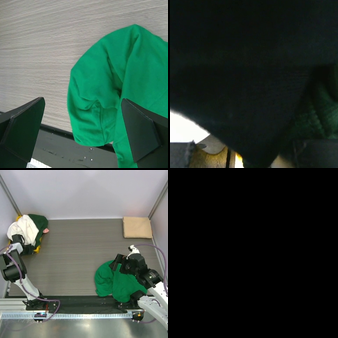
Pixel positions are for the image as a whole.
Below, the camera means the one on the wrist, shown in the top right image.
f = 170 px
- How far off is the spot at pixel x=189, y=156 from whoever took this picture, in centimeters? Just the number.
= 3.1
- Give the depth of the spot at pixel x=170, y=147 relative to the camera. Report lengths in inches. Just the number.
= 1.3
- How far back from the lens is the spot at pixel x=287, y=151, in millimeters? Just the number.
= 41
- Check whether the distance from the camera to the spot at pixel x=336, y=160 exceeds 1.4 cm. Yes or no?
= Yes
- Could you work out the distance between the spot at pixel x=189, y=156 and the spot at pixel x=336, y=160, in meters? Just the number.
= 0.027
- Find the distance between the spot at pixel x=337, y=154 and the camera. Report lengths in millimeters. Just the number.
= 32
